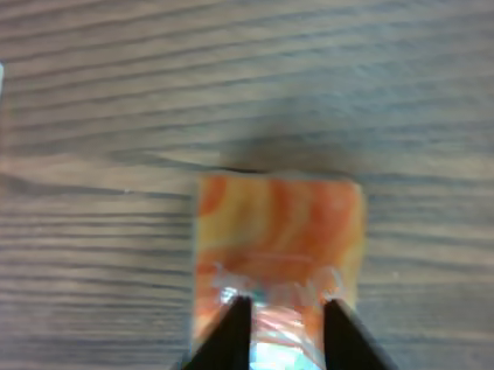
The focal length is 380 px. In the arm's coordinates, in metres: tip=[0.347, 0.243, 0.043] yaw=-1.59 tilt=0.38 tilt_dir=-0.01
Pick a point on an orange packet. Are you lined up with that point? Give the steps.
Orange packet: pixel (279, 224)
Where the gripper would land: (290, 291)
Offset right in the image ≈ -0.003 m
Offset up in the image ≈ 0.020 m
Image right, in the arm's axes = (cos(yaw), sin(yaw)) = (cos(-1.59), sin(-1.59)) = (-0.019, -1.000)
Image up, in the arm's axes = (-sin(yaw), cos(yaw)) = (1.000, -0.019)
Move = offset right × image right + offset up × image up = -0.003 × (-0.019, -1.000) + 0.020 × (1.000, -0.019) = (0.020, 0.003) m
Target = tip + move = (0.347, 0.243) + (0.020, 0.003) = (0.367, 0.246) m
Length of the move = √(0.020² + 0.003²) = 0.02022 m
Lined up (within 0.02 m)? 0.02022 ≥ 0.02, so no
